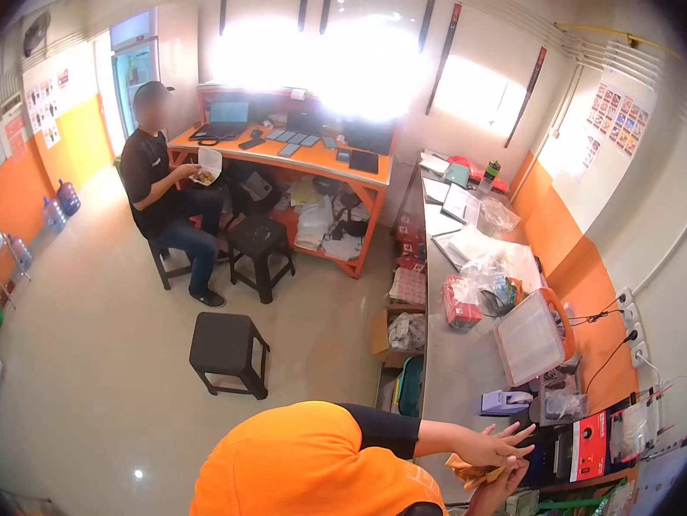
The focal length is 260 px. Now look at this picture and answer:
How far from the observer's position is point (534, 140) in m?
1.315

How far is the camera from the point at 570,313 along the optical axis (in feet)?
2.485

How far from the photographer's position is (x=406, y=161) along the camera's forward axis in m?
1.816

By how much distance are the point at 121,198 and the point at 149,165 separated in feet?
3.951

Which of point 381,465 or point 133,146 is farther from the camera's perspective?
point 133,146

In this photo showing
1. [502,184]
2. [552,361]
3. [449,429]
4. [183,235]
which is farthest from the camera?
[502,184]

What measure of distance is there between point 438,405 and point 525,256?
83.7cm

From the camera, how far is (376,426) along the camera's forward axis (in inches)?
14.13

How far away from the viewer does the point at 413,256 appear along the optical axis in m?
1.914

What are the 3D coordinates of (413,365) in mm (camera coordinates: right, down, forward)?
(325, 492, 1110)

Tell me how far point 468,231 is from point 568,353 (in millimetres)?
737

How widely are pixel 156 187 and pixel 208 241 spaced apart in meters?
0.432

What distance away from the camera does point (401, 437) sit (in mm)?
346

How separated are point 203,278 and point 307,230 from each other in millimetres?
764

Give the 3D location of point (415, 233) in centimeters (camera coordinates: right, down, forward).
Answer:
(57.0, -19.1, 204.0)

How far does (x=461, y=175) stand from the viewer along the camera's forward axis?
148.4 centimetres

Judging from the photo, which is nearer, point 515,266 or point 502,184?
point 515,266

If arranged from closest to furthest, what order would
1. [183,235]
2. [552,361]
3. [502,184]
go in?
[552,361], [183,235], [502,184]

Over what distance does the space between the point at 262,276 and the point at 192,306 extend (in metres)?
0.519

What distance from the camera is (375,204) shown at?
4.803ft

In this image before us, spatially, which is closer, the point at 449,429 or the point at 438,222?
the point at 449,429

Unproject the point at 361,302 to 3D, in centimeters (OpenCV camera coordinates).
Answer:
(13.0, 31.3, 184.2)

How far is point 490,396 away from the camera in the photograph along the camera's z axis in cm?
65.3
